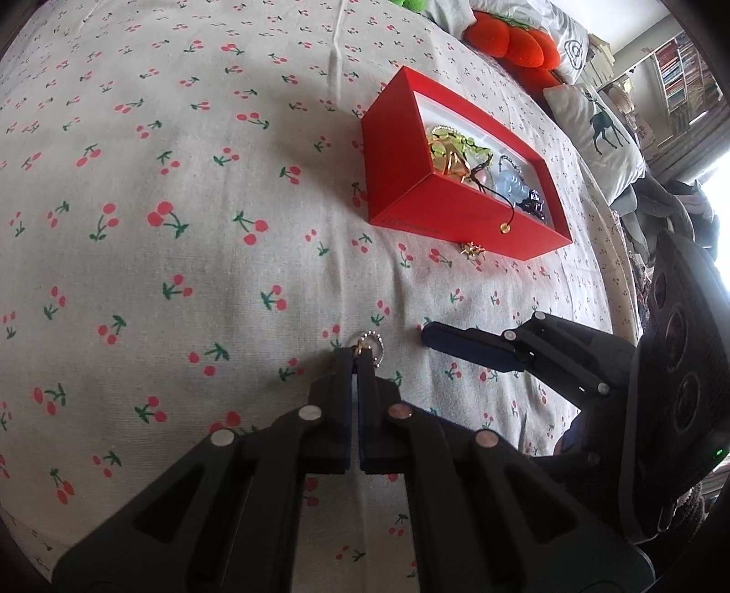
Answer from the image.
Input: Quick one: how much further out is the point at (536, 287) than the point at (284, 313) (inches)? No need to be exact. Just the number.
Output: 4
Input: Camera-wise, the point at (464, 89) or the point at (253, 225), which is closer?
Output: point at (253, 225)
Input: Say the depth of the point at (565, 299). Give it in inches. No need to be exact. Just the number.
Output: 10
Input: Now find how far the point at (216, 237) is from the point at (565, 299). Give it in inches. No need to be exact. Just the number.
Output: 13
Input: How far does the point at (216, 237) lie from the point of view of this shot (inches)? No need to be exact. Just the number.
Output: 4
